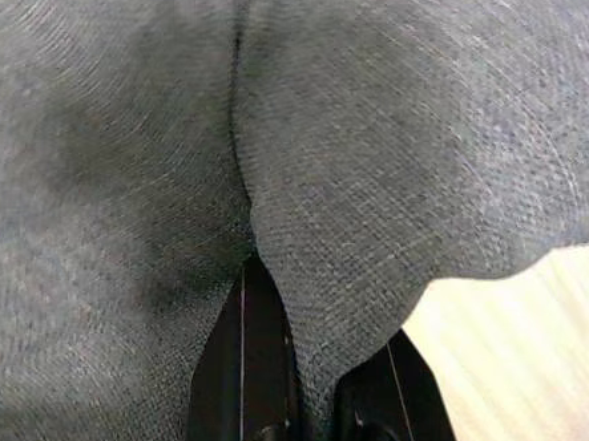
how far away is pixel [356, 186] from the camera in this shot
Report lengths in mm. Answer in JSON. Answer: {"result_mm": 73}
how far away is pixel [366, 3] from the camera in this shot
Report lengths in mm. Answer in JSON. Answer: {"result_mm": 82}
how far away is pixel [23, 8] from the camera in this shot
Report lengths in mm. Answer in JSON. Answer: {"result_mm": 88}
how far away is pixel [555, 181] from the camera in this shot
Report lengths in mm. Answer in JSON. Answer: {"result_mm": 69}
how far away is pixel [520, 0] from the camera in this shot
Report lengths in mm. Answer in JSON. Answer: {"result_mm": 78}
